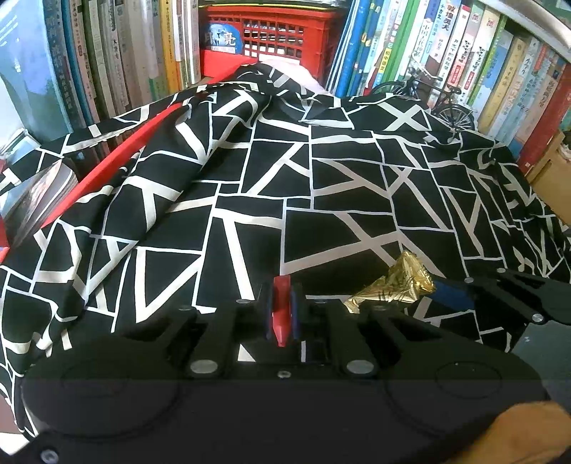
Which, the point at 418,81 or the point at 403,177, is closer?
the point at 403,177

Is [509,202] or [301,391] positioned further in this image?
[509,202]

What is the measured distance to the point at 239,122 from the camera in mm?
277

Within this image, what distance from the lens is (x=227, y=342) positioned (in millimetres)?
71

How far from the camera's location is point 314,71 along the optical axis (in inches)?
13.46

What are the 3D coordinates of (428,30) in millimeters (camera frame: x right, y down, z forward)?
(199, -269, 254)

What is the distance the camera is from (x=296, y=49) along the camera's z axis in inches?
12.95

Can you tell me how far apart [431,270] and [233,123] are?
0.808 feet

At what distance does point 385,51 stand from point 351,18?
0.067 metres

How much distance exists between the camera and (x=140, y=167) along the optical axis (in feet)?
0.714

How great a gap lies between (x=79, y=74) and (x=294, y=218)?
0.283 meters

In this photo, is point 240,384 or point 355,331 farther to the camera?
point 355,331

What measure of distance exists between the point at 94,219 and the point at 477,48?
0.501 meters

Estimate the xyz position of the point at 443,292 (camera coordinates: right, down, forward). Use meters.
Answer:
(0.113, 0.048, 0.161)

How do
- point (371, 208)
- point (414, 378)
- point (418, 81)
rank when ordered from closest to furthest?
point (414, 378) < point (371, 208) < point (418, 81)

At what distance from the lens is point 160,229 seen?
0.227 metres

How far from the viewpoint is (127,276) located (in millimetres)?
201

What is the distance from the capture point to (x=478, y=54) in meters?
0.242

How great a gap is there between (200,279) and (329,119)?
250mm

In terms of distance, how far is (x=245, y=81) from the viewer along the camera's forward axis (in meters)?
0.291

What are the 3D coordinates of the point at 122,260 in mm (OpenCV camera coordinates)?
(-145, 32, 208)

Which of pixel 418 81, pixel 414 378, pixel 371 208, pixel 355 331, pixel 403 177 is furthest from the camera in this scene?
pixel 418 81

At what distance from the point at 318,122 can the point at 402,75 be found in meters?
0.156
